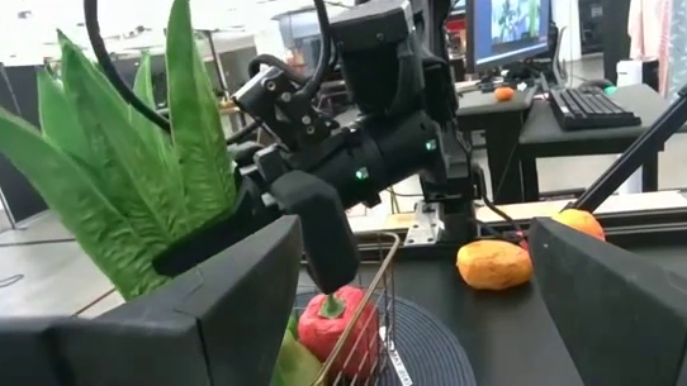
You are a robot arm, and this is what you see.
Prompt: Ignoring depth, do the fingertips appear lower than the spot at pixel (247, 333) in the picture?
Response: no

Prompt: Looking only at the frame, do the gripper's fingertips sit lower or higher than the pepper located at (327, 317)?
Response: higher

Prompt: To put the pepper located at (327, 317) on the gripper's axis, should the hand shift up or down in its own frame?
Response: down

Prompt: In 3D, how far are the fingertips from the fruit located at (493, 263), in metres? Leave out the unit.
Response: 0.421

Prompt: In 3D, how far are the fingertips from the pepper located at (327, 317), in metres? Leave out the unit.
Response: 0.318

